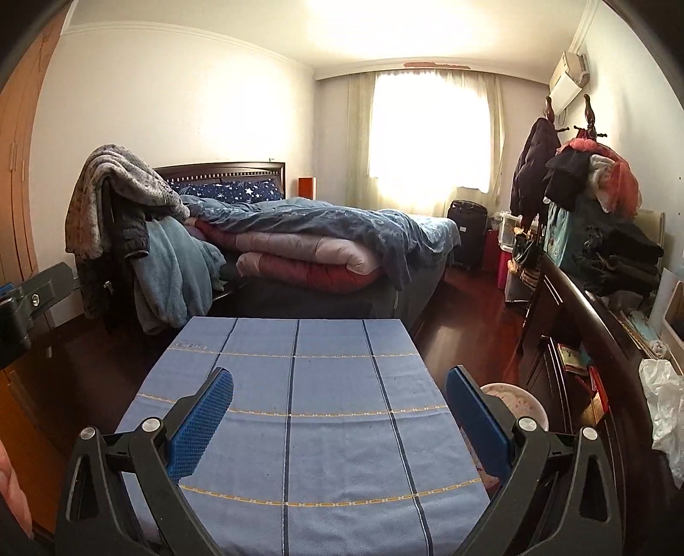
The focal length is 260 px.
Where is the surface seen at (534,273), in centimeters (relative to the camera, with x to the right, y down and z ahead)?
(138.6, -14.3, 146.3)

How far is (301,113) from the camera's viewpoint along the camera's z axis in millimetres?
2942

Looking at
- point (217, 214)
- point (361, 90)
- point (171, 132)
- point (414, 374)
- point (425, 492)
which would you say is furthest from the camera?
point (361, 90)

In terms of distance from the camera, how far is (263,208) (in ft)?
6.754

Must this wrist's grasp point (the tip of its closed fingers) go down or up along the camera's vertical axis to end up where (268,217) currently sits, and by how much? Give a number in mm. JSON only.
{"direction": "up", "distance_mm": 314}

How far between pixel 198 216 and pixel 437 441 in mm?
1340

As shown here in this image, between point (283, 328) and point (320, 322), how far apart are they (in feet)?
0.310

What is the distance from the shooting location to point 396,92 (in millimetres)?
2531

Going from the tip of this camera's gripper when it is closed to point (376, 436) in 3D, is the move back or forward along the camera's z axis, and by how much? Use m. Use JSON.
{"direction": "forward", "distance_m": 0.221}

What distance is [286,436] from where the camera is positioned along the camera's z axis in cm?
34.6

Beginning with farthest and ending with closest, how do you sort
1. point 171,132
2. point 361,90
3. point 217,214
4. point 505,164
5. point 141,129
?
point 361,90 → point 505,164 → point 171,132 → point 141,129 → point 217,214

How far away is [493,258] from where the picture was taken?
246.3 cm

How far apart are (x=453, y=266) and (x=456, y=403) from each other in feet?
9.559

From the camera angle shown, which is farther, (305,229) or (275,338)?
(305,229)

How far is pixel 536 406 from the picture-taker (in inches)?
18.08

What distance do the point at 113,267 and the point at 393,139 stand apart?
10.634 ft

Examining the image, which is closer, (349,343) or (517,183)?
(349,343)

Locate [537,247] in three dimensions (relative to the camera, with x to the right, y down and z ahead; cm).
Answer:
(135.6, -31.8, 138.4)

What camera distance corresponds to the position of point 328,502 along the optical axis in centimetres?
24.9

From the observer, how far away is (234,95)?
2.018 m

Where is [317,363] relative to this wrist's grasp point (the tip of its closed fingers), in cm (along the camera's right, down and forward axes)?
(-4.2, 10.2, 38.3)

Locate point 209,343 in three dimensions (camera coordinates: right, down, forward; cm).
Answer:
(-29.8, 11.5, 54.9)

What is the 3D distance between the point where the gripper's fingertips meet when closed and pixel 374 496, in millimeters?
259

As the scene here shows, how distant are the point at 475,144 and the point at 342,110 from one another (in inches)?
72.04

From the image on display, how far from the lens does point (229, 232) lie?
101.9cm

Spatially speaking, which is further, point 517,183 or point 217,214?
point 517,183

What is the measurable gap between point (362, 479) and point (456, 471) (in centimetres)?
13.5
